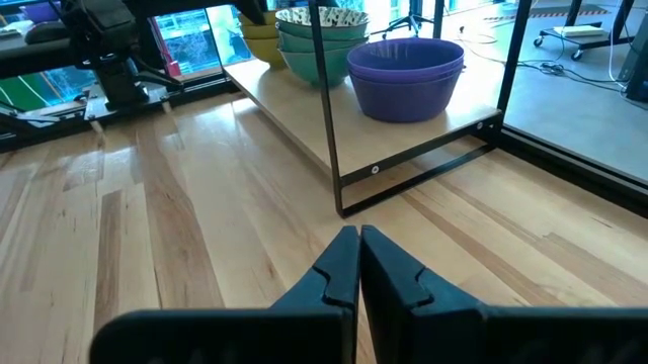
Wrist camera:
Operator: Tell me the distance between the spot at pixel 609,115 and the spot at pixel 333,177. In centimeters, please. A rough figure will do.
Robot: I get 241 cm.
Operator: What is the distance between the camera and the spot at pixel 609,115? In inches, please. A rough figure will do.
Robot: Its depth is about 78 in.
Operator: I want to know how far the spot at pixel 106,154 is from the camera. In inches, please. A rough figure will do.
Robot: Estimated at 18 in.
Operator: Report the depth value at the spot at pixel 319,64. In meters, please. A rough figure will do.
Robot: About 0.22 m.
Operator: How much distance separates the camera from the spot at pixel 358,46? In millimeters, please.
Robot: The camera is 366 mm from the spot at pixel 358,46.
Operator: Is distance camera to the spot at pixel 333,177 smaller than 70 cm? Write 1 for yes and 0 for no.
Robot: 1
